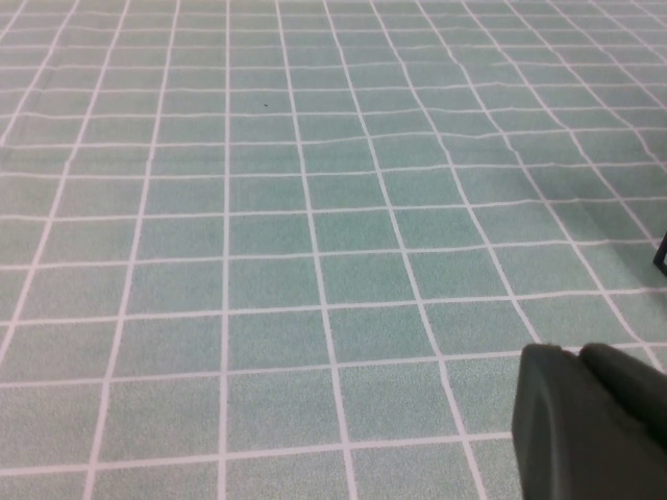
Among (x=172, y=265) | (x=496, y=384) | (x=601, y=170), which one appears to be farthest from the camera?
(x=601, y=170)

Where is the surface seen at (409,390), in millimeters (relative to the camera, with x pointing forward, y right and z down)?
(268, 33, 53)

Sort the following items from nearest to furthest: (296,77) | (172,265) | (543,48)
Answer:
1. (172,265)
2. (296,77)
3. (543,48)

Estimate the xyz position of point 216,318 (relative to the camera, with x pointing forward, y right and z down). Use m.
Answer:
(0.294, -0.053, 0.025)

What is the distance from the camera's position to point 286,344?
0.284 meters

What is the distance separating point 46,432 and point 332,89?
13.01 inches

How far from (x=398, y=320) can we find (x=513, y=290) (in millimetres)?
64

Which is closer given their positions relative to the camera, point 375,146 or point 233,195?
point 233,195

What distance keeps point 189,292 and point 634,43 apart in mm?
493

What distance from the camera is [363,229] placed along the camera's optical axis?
0.351m

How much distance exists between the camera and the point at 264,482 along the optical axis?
23.2cm

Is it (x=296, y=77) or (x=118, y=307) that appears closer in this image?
(x=118, y=307)

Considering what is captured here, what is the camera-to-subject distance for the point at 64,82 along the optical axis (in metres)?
0.468

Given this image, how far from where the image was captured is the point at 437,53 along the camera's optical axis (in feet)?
1.786

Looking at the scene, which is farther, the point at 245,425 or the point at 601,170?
the point at 601,170

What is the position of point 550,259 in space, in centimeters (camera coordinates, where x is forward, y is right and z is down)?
(33.8, 11.7, -0.2)

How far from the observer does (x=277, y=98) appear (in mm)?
467

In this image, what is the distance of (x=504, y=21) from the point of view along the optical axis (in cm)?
61.0

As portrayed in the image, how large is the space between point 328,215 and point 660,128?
26.6 cm

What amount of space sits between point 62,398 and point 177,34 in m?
0.385

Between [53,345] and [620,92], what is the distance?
448 mm

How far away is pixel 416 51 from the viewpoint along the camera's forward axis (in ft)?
1.785

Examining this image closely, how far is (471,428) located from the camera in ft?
0.835
